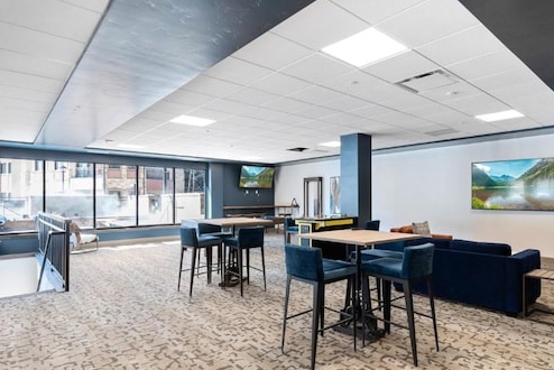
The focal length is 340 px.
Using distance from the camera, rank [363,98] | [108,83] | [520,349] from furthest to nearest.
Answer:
[363,98] > [108,83] > [520,349]

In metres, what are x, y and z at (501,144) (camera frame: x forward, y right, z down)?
(7.51, 5.15, -0.93)

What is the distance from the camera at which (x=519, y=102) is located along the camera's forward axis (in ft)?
15.4

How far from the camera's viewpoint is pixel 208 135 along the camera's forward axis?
7.52 meters

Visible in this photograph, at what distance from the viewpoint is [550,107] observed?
16.1 ft

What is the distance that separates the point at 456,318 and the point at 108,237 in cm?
1004

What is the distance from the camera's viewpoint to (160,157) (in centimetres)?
1153

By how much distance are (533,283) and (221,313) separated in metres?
3.75

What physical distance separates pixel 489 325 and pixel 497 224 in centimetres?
506

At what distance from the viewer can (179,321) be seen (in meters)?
3.84

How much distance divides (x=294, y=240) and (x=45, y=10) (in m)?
7.55

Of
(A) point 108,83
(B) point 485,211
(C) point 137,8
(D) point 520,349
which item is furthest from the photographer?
(B) point 485,211

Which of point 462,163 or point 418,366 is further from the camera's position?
point 462,163

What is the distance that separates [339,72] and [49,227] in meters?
6.39

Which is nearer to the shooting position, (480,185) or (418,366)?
(418,366)

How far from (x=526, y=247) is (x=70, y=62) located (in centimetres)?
873

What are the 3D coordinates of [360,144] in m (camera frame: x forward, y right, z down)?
(7.04, 1.76, -0.85)

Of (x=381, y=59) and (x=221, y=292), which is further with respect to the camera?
(x=221, y=292)

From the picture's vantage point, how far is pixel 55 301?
478 cm

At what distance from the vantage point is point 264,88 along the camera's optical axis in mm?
4311

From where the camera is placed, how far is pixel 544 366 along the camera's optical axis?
2.58m

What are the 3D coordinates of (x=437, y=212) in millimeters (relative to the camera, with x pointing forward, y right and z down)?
(8746, 4285, 738)

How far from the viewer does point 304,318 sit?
3.75 meters
